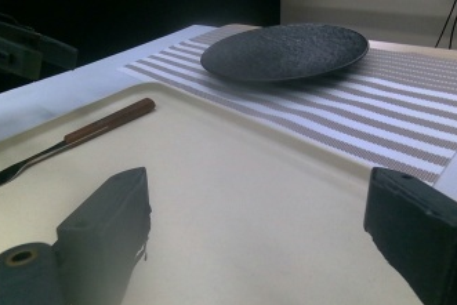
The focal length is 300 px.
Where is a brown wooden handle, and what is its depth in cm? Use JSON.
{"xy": [144, 106], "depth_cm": 32.3}
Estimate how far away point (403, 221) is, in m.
0.079
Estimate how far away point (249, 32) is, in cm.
45.9
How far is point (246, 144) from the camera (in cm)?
25.6
